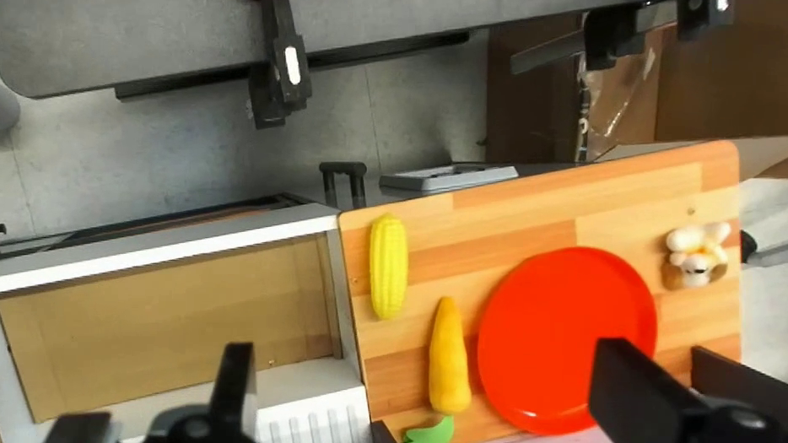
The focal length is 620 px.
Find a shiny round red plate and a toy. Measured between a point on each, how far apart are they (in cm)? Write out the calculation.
Shiny round red plate: pixel (569, 299), depth ~ 58.9 cm
Toy: pixel (693, 242), depth ~ 58.1 cm
Offset across the image ~ 12.5 cm
Depth offset = 58.9 - 58.1 = 0.8 cm
Straight-line distance = sqrt(offset across the image**2 + depth offset**2) = sqrt(12.5**2 + 0.8**2) = 12.5 cm
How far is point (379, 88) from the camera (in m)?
1.170
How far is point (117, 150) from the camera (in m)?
1.109
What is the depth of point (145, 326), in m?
0.629
